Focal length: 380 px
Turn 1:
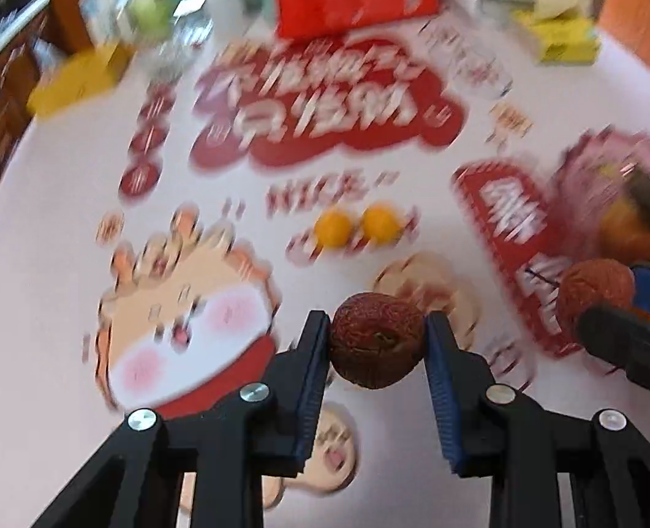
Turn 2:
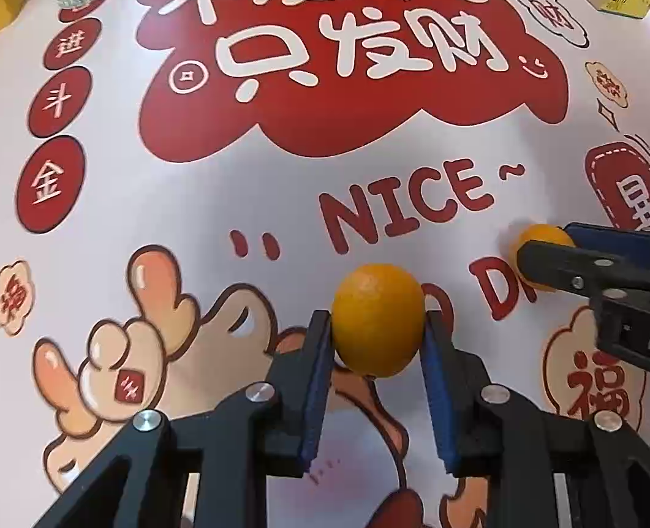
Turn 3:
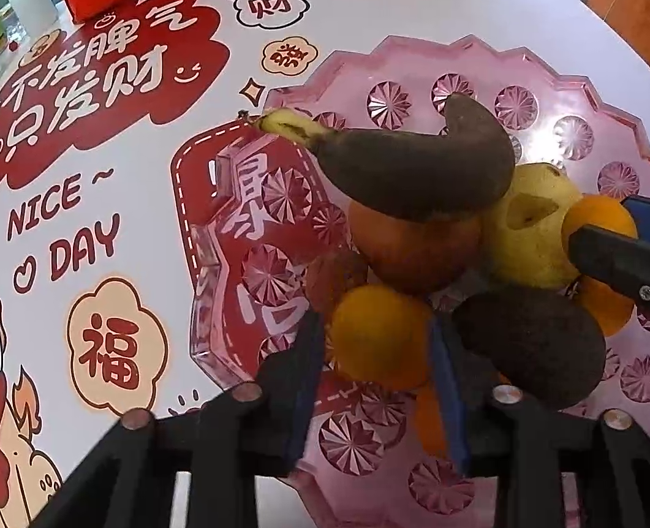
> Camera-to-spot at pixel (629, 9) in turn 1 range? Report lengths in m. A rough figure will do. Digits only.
1.18
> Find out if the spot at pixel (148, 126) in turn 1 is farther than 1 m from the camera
no
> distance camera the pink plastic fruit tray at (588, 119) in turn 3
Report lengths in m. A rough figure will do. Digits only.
0.18
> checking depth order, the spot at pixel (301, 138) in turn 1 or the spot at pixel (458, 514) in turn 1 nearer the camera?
spot at pixel (458, 514) in turn 1
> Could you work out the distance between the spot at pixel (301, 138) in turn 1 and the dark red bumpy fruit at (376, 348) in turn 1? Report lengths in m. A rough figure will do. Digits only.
0.33
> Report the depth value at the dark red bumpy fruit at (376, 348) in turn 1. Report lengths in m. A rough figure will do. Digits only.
0.10
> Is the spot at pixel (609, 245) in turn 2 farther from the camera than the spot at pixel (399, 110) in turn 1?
no
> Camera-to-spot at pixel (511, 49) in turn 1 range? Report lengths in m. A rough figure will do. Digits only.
0.46
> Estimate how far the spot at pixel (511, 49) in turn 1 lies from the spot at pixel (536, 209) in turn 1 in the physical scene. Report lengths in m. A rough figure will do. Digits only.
0.33
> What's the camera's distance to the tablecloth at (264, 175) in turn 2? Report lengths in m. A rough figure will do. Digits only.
0.18
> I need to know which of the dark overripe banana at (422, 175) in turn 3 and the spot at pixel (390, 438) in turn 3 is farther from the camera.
spot at pixel (390, 438) in turn 3
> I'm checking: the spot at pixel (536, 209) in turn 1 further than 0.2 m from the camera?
yes
